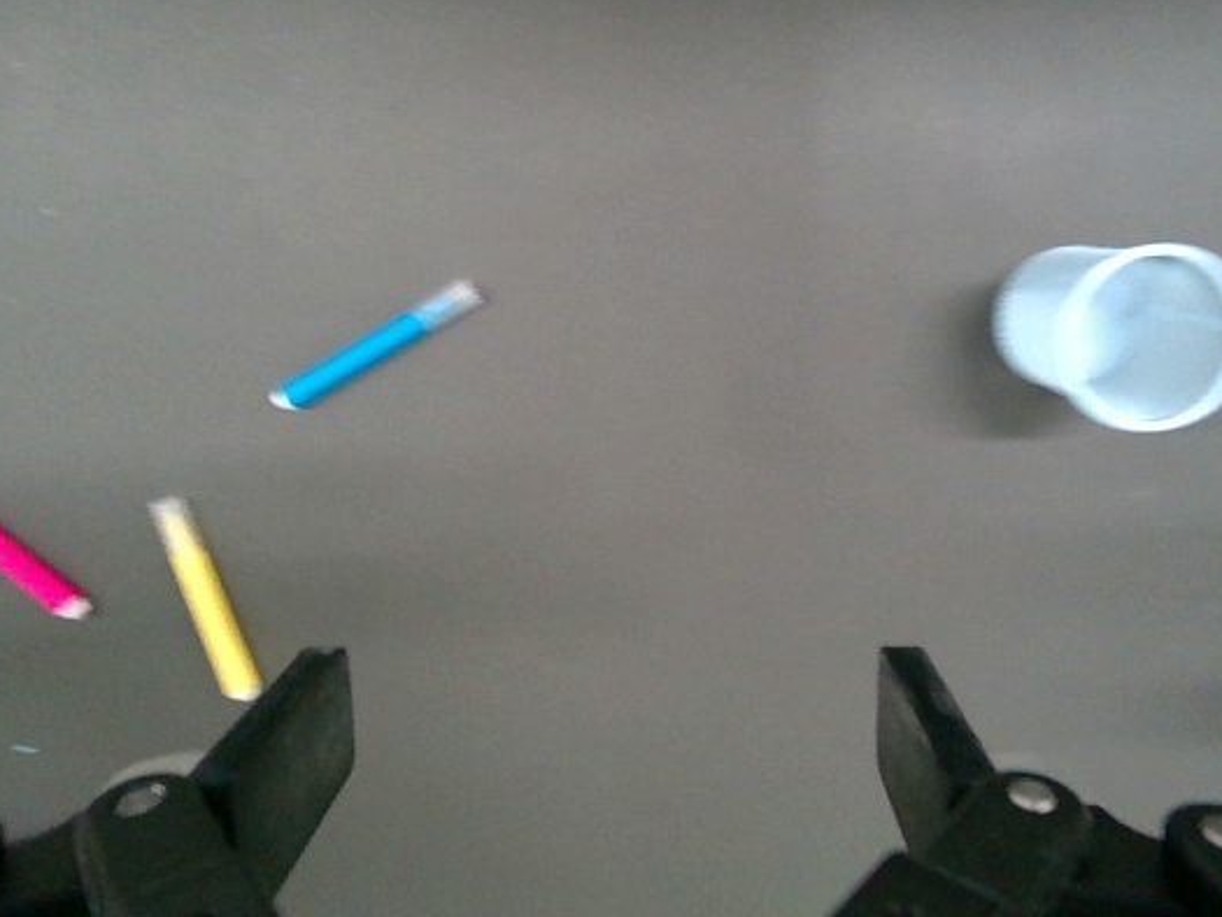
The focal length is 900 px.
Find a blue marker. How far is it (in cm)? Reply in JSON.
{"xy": [459, 299], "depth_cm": 51.7}
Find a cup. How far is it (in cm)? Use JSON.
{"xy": [1144, 333], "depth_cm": 49.5}
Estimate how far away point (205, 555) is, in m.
0.55
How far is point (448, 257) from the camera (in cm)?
51.8
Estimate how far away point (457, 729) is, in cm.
56.5
